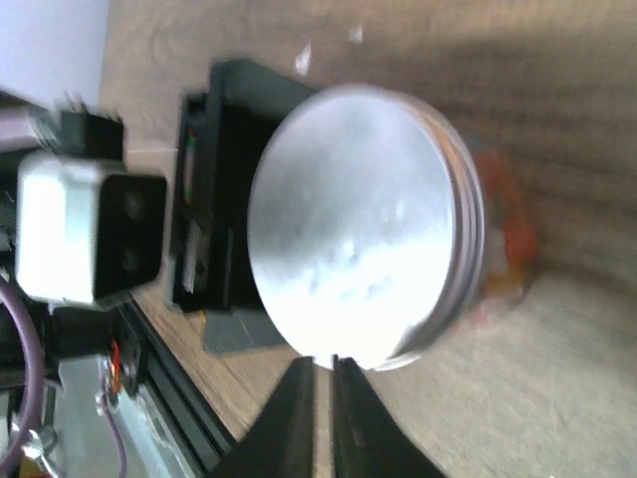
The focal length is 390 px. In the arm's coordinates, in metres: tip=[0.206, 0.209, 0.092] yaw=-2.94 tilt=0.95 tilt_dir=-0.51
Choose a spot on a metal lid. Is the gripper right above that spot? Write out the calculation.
Metal lid: pixel (352, 231)
Going straight down, the gripper lands at: (475, 344)
Error right in the picture ≈ -0.002 m
Error up in the picture ≈ 0.038 m
Picture right, in the arm's axes = (cos(yaw), sin(yaw)) = (cos(-2.94), sin(-2.94)) = (-0.980, -0.200)
Picture up, in the arm's axes = (-sin(yaw), cos(yaw)) = (0.200, -0.980)
Move = error right × picture right + error up × picture up = -0.002 × (-0.980, -0.200) + 0.038 × (0.200, -0.980) = (0.010, -0.037) m
Goal = tip + move = (0.206, 0.209) + (0.010, -0.037) = (0.216, 0.172) m
Distance to move = √(0.010² + (-0.037)²) = 0.038 m
Lined up (within 0.02 m)? 0.038 ≥ 0.02, so no
